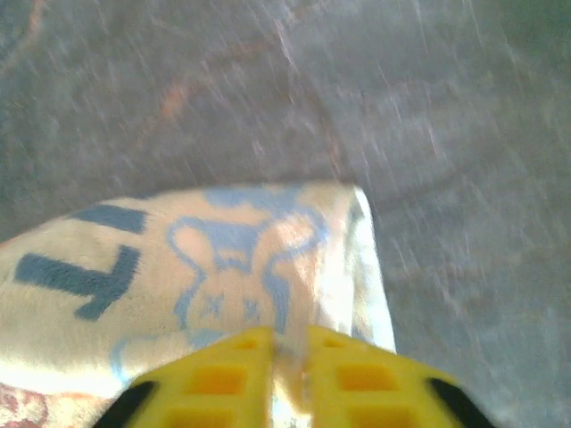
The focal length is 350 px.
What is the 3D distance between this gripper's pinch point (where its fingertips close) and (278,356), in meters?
0.006

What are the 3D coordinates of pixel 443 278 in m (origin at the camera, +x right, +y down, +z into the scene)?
(0.058, 0.025, 0.129)

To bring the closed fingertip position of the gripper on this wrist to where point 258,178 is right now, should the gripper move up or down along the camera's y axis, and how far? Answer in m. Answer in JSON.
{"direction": "up", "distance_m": 0.049}

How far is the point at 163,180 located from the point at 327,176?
83mm

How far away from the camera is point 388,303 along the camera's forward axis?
0.448 feet

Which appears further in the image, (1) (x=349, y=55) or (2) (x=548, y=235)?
(1) (x=349, y=55)

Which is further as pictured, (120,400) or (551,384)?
(551,384)

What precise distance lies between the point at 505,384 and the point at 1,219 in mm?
279

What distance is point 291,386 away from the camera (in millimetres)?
95

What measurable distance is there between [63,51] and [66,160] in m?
0.062

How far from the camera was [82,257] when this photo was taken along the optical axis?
0.124 meters

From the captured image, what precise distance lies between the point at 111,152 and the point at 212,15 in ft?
0.286

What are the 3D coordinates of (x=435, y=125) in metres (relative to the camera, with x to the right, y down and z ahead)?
(0.055, -0.032, 0.129)

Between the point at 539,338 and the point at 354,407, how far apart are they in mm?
99

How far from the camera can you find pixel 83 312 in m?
0.115

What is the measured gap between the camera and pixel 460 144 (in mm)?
127

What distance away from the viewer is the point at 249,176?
0.513 ft

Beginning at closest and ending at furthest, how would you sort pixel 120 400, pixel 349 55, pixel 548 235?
pixel 120 400
pixel 548 235
pixel 349 55

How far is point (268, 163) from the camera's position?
0.153 metres

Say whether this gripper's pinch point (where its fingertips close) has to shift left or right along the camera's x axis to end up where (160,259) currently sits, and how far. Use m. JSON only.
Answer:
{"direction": "left", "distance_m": 0.045}

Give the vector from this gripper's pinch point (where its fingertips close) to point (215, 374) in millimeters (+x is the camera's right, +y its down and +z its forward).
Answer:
(-16, -1, -22)

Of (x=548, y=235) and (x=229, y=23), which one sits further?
(x=229, y=23)

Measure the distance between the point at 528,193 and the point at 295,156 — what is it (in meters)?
0.087

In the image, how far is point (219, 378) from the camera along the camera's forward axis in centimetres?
7.2

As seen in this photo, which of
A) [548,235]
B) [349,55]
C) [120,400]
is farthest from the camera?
[349,55]

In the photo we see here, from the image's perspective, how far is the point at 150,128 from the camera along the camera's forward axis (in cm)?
17.4

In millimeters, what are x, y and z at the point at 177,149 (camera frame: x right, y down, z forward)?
(-54, -30, 169)
